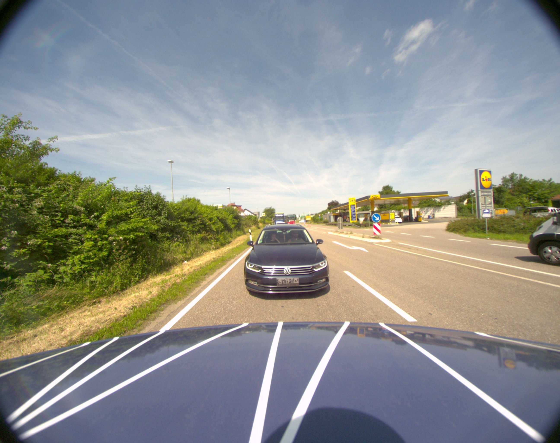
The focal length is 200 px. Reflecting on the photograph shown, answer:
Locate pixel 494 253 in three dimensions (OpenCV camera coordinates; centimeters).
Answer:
(921, 130, 849)

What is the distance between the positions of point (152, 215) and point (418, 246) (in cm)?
1448

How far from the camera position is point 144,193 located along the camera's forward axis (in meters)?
10.9

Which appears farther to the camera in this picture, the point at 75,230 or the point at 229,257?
the point at 229,257

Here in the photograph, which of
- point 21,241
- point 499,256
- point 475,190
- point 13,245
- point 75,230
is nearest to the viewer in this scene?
point 13,245

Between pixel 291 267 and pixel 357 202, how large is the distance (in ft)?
146

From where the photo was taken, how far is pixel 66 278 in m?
5.09

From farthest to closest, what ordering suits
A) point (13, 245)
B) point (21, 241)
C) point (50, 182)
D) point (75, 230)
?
point (50, 182), point (75, 230), point (21, 241), point (13, 245)

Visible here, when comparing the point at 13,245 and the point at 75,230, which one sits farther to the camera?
the point at 75,230

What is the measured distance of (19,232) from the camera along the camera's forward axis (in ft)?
18.1

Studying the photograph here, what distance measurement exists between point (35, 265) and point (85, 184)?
14.2 feet

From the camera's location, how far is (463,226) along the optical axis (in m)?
17.1

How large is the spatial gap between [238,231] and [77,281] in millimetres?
20502

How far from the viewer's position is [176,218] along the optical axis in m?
13.0

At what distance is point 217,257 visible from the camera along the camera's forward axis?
30.7 feet

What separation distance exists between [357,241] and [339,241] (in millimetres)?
1288

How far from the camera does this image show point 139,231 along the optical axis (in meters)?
7.95

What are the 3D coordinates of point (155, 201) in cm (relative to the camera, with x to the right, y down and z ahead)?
(-696, -121, 1087)

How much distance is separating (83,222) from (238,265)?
5016 mm

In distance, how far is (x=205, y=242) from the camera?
48.6ft

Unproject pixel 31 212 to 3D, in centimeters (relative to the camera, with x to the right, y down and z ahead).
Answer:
(-756, -33, 594)

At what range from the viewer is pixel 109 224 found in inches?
268

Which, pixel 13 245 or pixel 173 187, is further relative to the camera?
pixel 173 187
